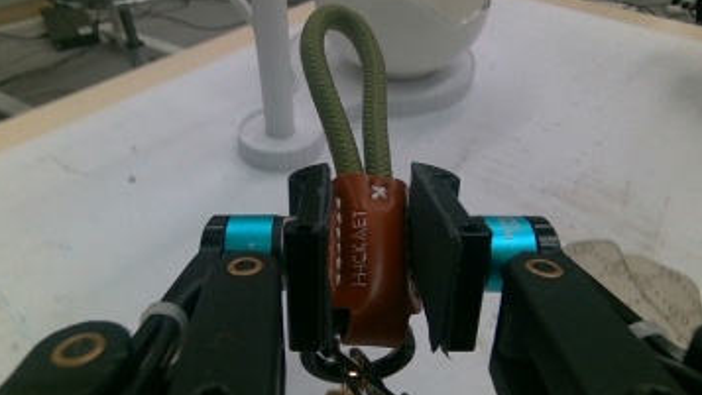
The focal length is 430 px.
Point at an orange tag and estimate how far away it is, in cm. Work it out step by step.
Location: (374, 291)
Edges: (360, 174), (381, 344)
Apparent size = sqrt((381 - 360)**2 + (344 - 174)**2) = 171 px
Actual size ~ 4.1 cm
Distance from the camera = focal length * actual size / apparent size = 430 * 4.1 / 171 = 10.3 cm
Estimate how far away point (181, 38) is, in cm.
188.1
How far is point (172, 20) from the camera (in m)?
2.025
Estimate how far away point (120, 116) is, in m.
0.321
